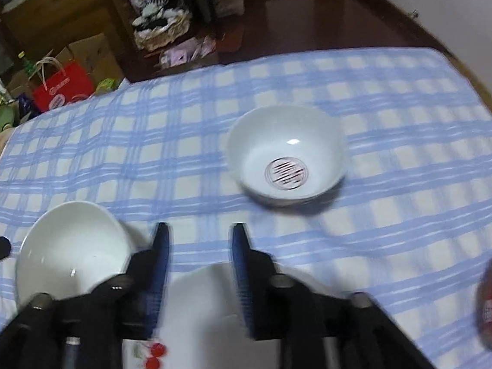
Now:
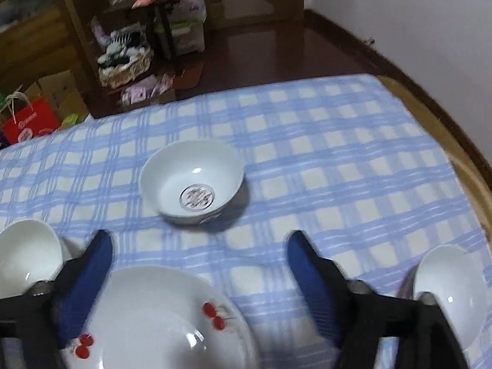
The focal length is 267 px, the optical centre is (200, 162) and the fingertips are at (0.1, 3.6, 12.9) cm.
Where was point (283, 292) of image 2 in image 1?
[389, 285]
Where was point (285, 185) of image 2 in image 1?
[379, 163]
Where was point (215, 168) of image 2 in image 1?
[309, 139]
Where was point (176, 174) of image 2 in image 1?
[261, 144]
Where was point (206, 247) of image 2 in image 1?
[304, 234]
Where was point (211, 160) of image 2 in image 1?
[305, 129]
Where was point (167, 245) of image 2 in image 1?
[258, 231]
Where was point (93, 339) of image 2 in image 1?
[166, 349]
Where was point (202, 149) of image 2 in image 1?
[294, 115]
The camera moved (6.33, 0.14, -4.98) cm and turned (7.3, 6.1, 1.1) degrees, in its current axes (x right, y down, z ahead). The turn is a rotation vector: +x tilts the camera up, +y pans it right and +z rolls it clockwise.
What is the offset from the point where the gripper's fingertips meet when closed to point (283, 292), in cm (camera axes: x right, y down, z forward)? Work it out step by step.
Match in image 1: (389, 285)
Lens distortion: too large to triangulate
Depth by eye: about 21.2 cm
Right of the camera: about 7.5 cm
Down from the camera: about 11.7 cm
From the fingertips = (right, down, depth) - fingertips = (7.5, 11.7, 21.2) - (0.1, 3.6, 12.9) = (7.4, 8.1, 8.3) cm
Between the fingers? no
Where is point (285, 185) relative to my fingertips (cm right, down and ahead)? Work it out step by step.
Match in image 1: (379, 163)
Lens distortion: too large to triangulate
Depth by eye: about 29.9 cm
Right of the camera: about 10.0 cm
Down from the camera: about 2.7 cm
From the fingertips = (right, down, depth) - fingertips = (10.0, 2.7, 29.9) - (0.1, 3.6, 12.9) = (9.9, -0.9, 17.0) cm
Between the fingers? no
